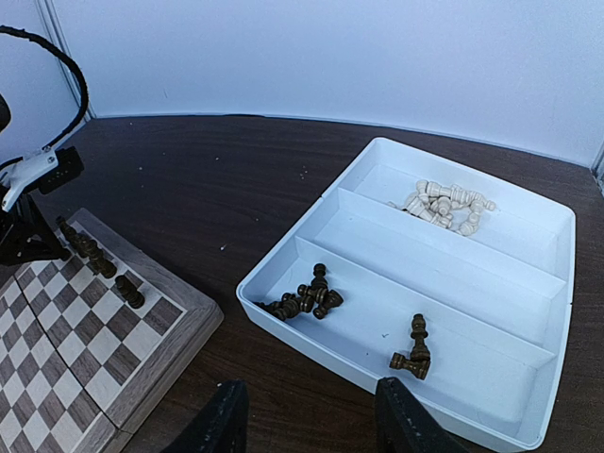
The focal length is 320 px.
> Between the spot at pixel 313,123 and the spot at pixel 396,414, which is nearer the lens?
The spot at pixel 396,414 sits closer.
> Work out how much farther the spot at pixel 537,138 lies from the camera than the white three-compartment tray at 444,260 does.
By about 13.2 cm.
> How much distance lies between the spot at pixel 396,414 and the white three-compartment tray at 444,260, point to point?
25.9 cm
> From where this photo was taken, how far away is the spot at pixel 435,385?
Approximately 22.2 cm.
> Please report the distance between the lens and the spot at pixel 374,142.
It's roughly 38.7 cm from the lens.
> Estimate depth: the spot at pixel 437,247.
The camera is 31.1 cm from the spot at pixel 437,247.
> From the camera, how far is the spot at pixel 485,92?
The spot at pixel 485,92 sits about 42.0 cm away.
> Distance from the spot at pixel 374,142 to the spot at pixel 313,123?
My estimate is 16.0 cm.
